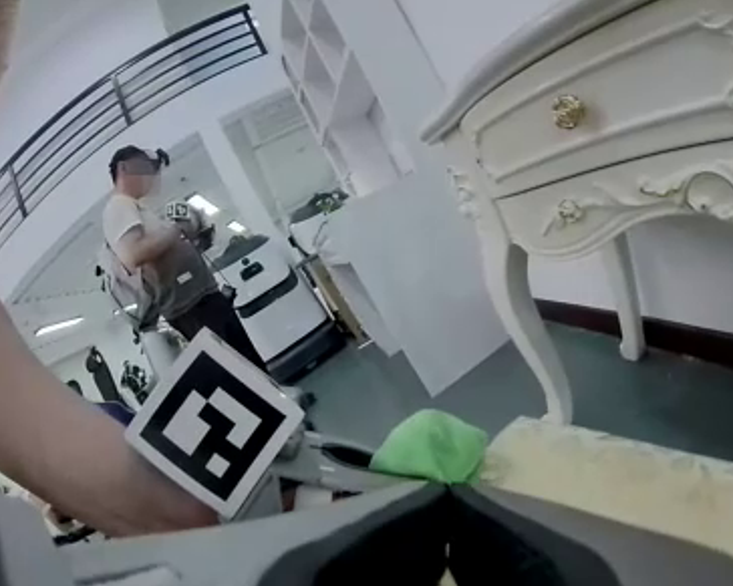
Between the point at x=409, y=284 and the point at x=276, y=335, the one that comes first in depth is the point at x=409, y=284.
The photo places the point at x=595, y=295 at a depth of eighty-three centimetres.
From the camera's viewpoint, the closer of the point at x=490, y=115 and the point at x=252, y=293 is the point at x=490, y=115.
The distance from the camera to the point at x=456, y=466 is twenty centimetres.
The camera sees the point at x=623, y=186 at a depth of twenty-two centimetres.
